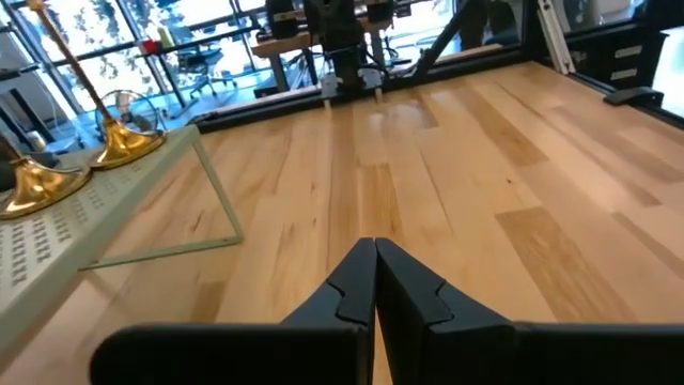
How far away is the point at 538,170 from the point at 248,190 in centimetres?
38.3

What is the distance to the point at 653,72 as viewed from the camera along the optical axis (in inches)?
27.43

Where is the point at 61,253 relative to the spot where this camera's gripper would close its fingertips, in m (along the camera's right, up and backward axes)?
(-0.171, -0.014, -0.086)

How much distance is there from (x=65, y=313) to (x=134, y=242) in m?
0.115

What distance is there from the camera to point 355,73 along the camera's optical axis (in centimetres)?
72.7

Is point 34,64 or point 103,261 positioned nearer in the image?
point 103,261

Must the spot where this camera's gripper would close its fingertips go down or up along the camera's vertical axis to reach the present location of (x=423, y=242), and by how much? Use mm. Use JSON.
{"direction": "down", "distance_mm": 26}

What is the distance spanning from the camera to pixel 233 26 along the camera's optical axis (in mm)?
3959

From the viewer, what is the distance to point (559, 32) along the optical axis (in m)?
0.624

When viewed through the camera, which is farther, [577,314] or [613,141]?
[613,141]

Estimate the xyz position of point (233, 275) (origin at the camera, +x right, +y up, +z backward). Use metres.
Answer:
(-0.115, -0.083, -0.360)

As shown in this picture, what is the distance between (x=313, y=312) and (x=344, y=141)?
0.531 metres

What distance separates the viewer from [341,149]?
55.9 cm

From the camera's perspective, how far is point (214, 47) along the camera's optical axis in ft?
13.354

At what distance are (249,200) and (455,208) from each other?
0.916 feet

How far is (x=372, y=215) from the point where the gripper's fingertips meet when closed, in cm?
28.4

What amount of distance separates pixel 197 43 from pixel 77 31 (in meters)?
1.505

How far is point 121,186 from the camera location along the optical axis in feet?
0.864

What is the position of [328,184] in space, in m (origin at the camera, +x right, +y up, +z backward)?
(-0.021, 0.016, -0.474)

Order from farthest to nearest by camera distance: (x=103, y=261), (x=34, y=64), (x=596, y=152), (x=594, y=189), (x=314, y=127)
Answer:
(x=34, y=64), (x=314, y=127), (x=103, y=261), (x=596, y=152), (x=594, y=189)

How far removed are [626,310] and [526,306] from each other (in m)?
0.062

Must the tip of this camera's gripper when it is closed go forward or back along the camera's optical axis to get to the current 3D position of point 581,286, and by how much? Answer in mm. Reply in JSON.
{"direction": "forward", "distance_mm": 148}

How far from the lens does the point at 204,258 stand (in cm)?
39.7

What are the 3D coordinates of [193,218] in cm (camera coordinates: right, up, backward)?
(-20.9, -3.2, -48.0)

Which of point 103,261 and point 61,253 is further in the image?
point 103,261

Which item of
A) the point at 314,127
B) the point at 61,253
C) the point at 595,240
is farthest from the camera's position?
the point at 314,127

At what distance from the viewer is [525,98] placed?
0.558 meters
